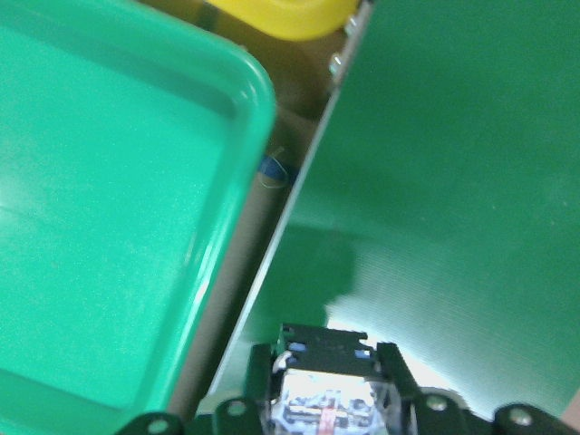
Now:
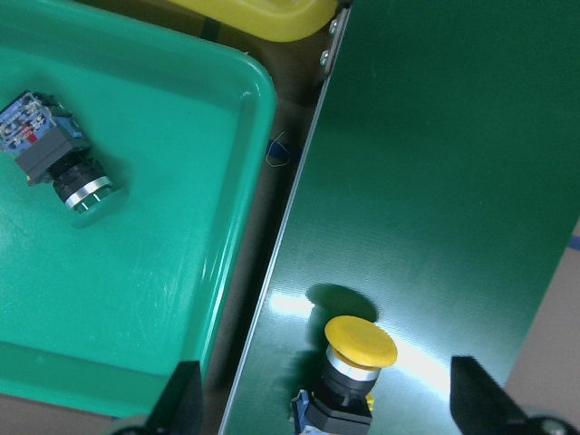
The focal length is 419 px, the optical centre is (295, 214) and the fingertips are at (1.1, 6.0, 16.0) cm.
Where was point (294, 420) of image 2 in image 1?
out of view
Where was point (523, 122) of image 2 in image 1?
out of view
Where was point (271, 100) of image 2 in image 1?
[269, 106]
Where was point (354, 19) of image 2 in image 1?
[375, 20]
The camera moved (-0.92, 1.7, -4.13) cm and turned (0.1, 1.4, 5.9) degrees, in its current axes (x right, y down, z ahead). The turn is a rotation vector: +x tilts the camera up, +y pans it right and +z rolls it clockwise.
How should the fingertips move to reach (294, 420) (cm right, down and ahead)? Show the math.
Same point in image 1: out of view, so can't triangulate
Depth ≈ 23.5 cm
Right of the camera = (x - centre x) * depth / focal length = (294 - 295) * 23.5 / 419 = -0.1 cm
Down from the camera = (y - centre y) * depth / focal length = (420 - 214) * 23.5 / 419 = 11.6 cm
From the fingertips = (right, down, depth) - fingertips = (-0.1, 11.6, 23.5) - (1.1, 6.0, 16.0) = (-1.2, 5.6, 7.5) cm
Between the fingers? no
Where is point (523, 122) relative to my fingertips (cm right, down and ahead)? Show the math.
Same point in image 1: out of view, so can't triangulate
Depth ≈ 20.9 cm
Right of the camera = (x - centre x) * depth / focal length = (523 - 295) * 20.9 / 419 = 11.4 cm
Down from the camera = (y - centre y) * depth / focal length = (122 - 214) * 20.9 / 419 = -4.6 cm
From the fingertips = (right, down, depth) - fingertips = (11.4, -4.6, 20.9) - (1.1, 6.0, 16.0) = (10.3, -10.6, 4.9) cm
Between the fingers? no
